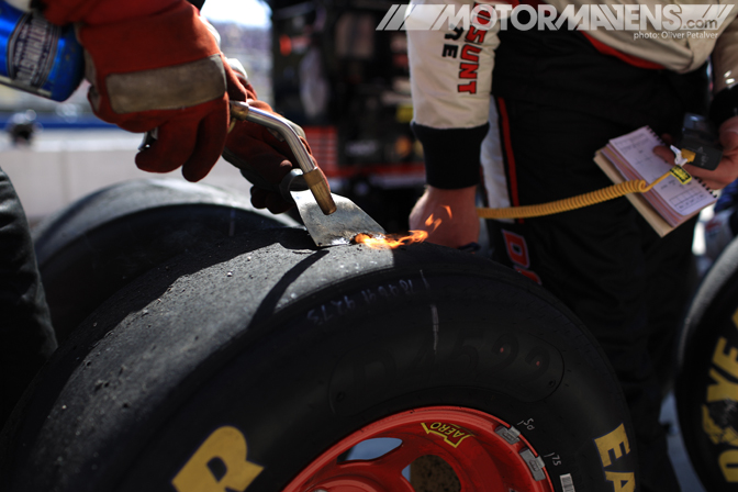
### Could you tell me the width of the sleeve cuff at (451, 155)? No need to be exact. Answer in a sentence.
The real width of the sleeve cuff at (451, 155) is roughly 106mm.

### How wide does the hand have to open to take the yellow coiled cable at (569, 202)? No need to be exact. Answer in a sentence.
The breadth of the yellow coiled cable at (569, 202) is about 14mm.

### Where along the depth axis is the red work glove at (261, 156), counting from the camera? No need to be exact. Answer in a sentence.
The red work glove at (261, 156) has a depth from the camera of 793mm.

